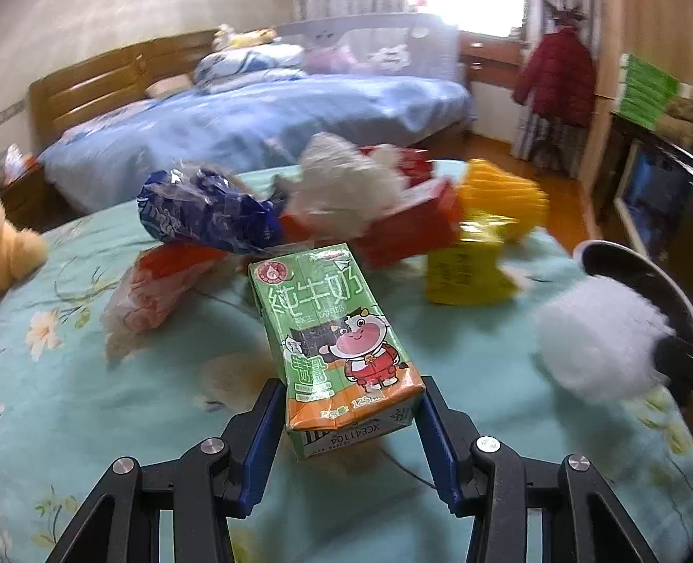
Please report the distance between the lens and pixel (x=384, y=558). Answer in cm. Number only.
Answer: 9.3
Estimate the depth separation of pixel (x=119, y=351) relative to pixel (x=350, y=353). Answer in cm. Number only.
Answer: 7.0
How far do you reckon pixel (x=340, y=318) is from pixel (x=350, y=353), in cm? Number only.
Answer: 1.5
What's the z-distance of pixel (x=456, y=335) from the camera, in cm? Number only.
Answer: 18.6
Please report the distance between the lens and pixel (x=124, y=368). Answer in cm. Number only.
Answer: 16.5
